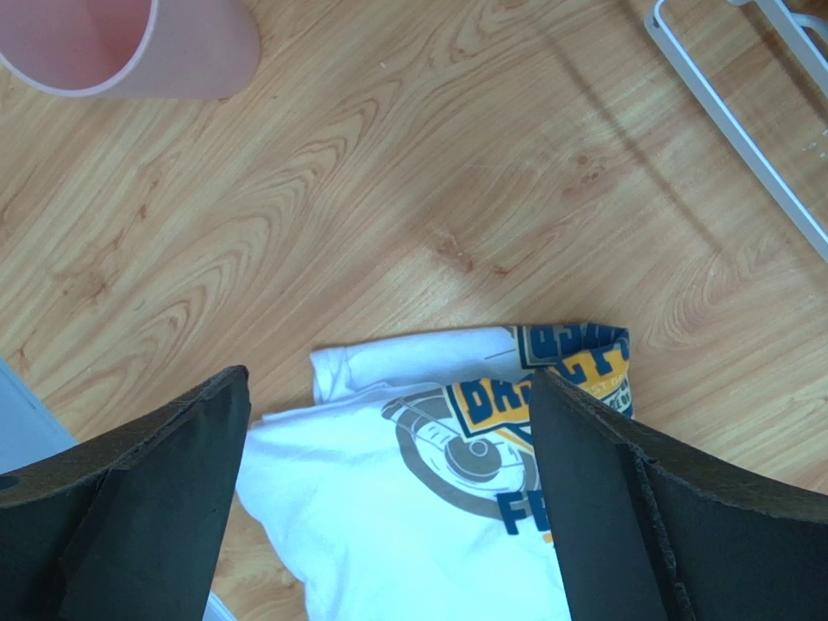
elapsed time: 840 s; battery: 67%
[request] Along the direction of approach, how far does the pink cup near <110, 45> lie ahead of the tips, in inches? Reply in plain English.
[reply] Estimated 8.6 inches.
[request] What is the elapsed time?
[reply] The elapsed time is 840 s.
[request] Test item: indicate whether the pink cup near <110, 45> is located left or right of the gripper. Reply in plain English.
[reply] Easy: left.
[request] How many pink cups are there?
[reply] There is one pink cup.
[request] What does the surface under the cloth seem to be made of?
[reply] It seems to be made of wood or a wood-look laminate.
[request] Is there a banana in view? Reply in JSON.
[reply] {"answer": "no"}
